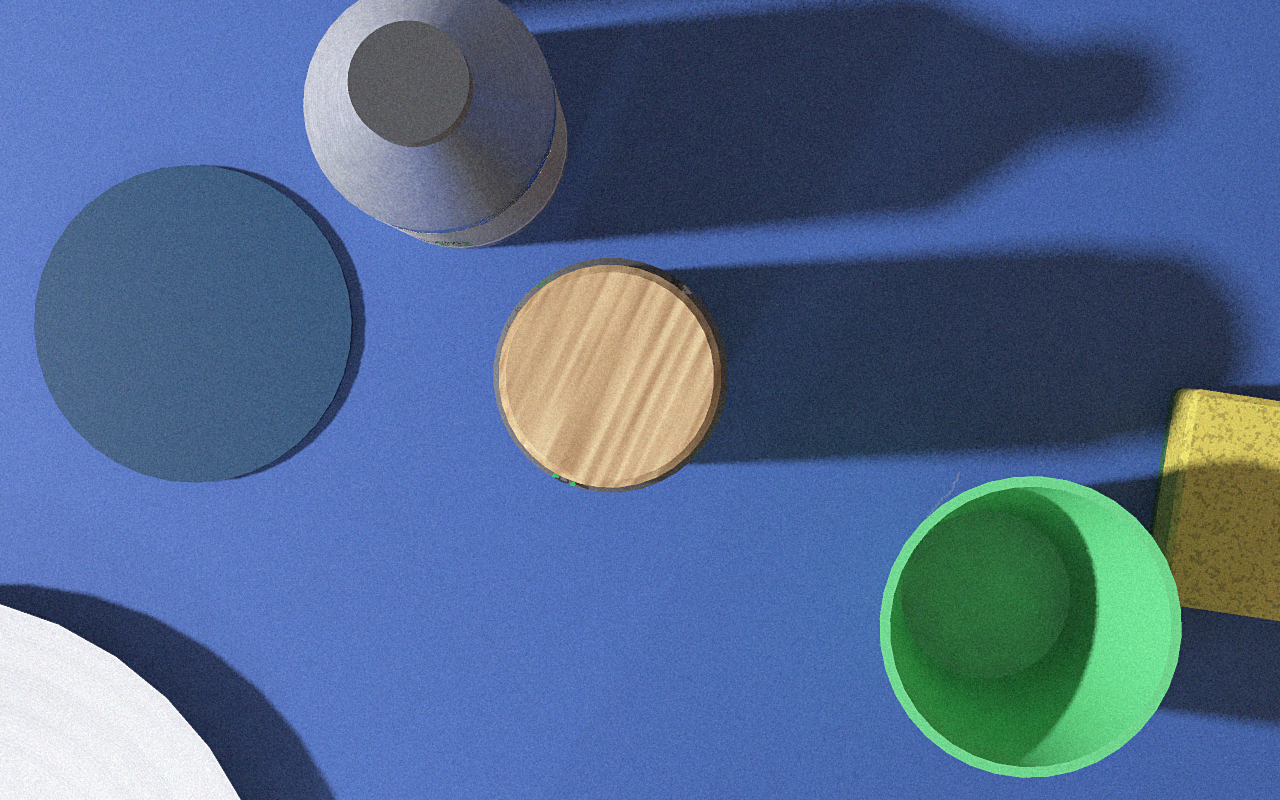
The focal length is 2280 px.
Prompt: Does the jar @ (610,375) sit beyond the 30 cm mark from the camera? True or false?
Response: True

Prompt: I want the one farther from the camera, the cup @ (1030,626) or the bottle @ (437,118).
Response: cup

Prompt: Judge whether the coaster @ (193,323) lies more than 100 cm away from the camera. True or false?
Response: False

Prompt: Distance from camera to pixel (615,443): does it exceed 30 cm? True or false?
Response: True

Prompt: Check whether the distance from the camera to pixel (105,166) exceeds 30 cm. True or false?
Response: True

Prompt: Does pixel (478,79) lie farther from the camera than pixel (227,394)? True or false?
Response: False

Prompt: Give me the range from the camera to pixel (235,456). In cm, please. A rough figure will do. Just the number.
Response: 74

